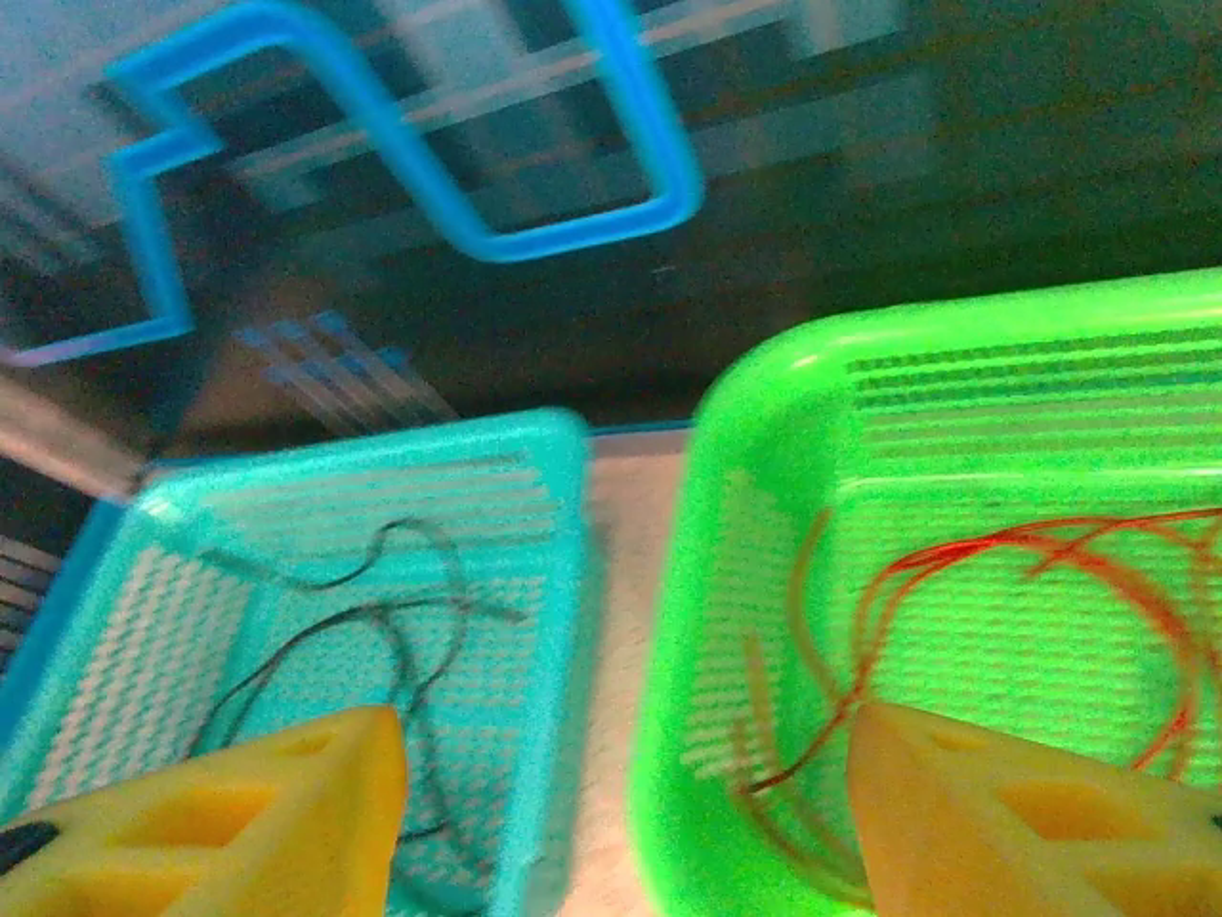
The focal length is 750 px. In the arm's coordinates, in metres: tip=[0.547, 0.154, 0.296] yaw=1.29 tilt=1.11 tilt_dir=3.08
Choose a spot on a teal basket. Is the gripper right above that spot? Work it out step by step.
Teal basket: pixel (558, 574)
Spot straight below the gripper: (896, 906)
Gap right in the picture ≈ -0.104 m
Gap up in the picture ≈ 0.122 m
Picture right, in the arm's axes = (cos(yaw), sin(yaw)) = (cos(1.29), sin(1.29)) = (0.277, 0.961)
Picture up, in the arm's axes = (-sin(yaw), cos(yaw)) = (-0.961, 0.277)
Move = gap right · picture right + gap up · picture up = -0.104 · (0.277, 0.961) + 0.122 · (-0.961, 0.277) = (-0.146, -0.066) m
Goal = tip + move = (0.547, 0.154) + (-0.146, -0.066) = (0.401, 0.088) m
Distance to move = √((-0.146)² + (-0.066)²) = 0.160 m
Lined up (within 0.02 m)? 0.160 ≥ 0.02, so no
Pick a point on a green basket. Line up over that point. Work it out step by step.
Green basket: pixel (690, 631)
Spot straight below the gripper: (896, 906)
Gap right in the picture ≈ -0.050 m
Gap up in the picture ≈ 0.092 m
Picture right, in the arm's axes = (cos(yaw), sin(yaw)) = (cos(1.29), sin(1.29)) = (0.277, 0.961)
Picture up, in the arm's axes = (-sin(yaw), cos(yaw)) = (-0.961, 0.277)
Move = gap right · picture right + gap up · picture up = -0.050 · (0.277, 0.961) + 0.092 · (-0.961, 0.277) = (-0.102, -0.023) m
Goal = tip + move = (0.547, 0.154) + (-0.102, -0.023) = (0.445, 0.131) m
Distance to move = √((-0.102)² + (-0.023)²) = 0.105 m
Lined up before the move (within 0.02 m)? 0.105 ≥ 0.02, so no
